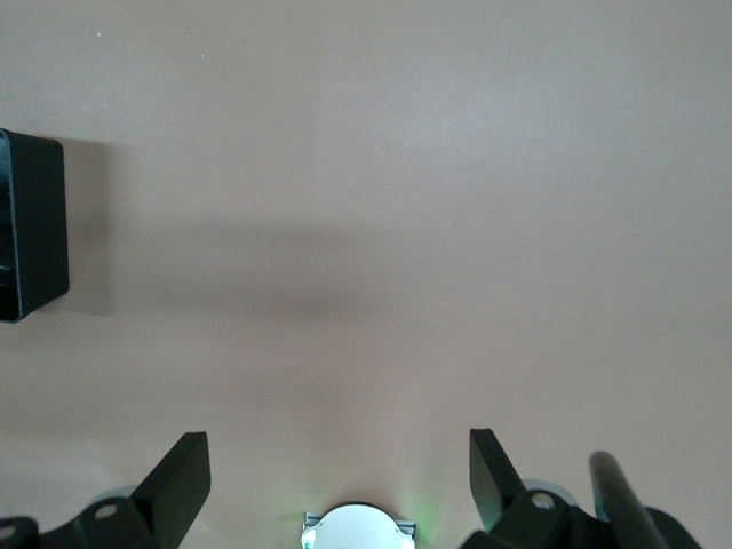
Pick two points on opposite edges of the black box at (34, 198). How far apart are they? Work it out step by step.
True span ≈ 22.1 cm
Edges: (34, 137), (34, 310)
Span in pixels = 310 − 137 = 173 px
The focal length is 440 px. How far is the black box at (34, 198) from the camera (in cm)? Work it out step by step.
Distance from the camera = focal length × true span ÷ span in pixels = 440 × 22.1 ÷ 173 = 56.2 cm
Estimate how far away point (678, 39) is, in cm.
54.1
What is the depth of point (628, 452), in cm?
67.5
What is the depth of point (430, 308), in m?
0.636
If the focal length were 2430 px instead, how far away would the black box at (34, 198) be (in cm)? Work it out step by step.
Distance from the camera = focal length × true span ÷ span in pixels = 2430 × 22.1 ÷ 173 = 310.4 cm
